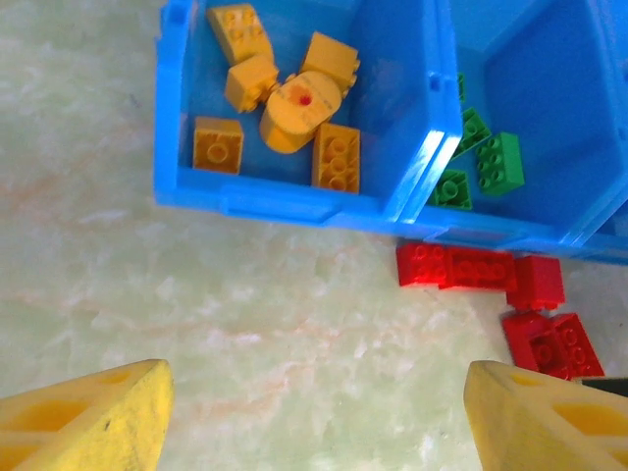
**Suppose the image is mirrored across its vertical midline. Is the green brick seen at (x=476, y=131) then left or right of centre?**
Left

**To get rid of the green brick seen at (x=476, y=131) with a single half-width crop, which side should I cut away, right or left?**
Right

